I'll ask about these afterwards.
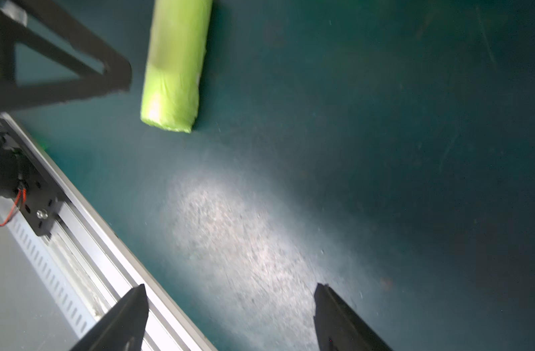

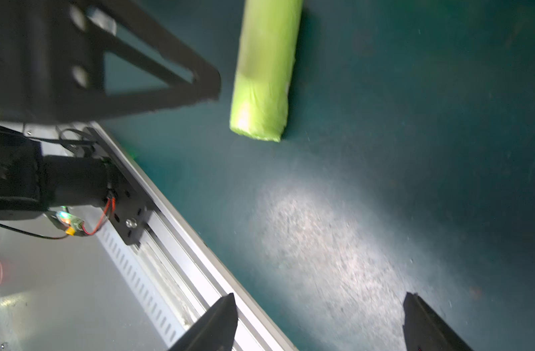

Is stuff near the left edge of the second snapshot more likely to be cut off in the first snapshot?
yes
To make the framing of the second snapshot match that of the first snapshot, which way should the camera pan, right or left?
right
